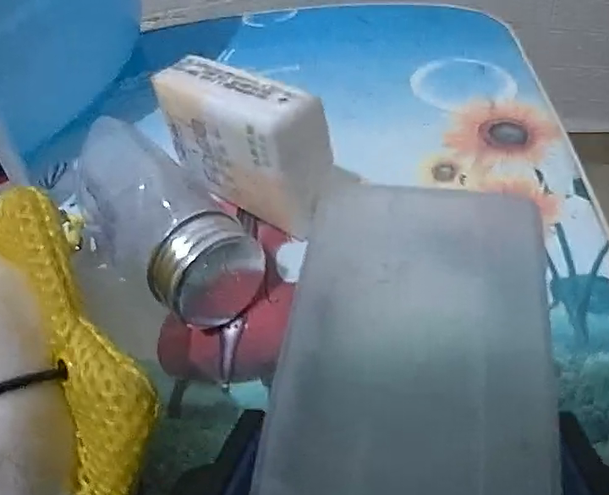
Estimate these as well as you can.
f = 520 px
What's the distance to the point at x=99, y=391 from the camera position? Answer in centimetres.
9.8cm

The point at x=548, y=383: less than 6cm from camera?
no

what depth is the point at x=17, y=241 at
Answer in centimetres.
10.6cm

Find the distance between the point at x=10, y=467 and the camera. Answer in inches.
3.3in

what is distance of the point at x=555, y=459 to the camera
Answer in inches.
3.3in

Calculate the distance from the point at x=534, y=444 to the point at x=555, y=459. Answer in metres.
0.005m

